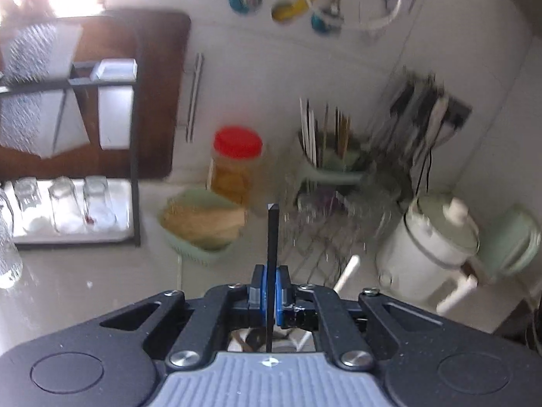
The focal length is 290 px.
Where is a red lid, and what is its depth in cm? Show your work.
Location: (234, 142)
Edge pixels: (214, 140), (262, 144)
Apparent size = sqrt((262 - 214)**2 + (144 - 140)**2) = 48 px
Physical size ~ 9.0 cm
Distance = focal length * physical size / apparent size = 290 * 9.0 / 48 = 54.4 cm
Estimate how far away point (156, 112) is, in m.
0.44
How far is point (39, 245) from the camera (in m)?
0.39
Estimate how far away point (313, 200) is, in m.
0.51
